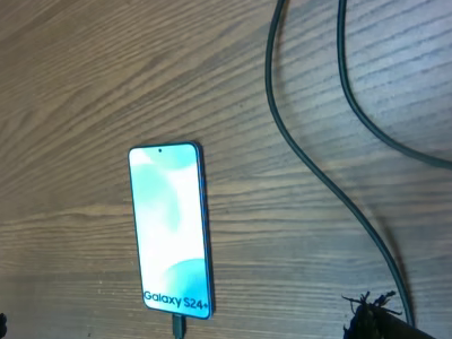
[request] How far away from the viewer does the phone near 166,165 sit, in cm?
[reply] 32.6 cm
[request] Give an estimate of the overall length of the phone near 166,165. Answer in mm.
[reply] 157 mm
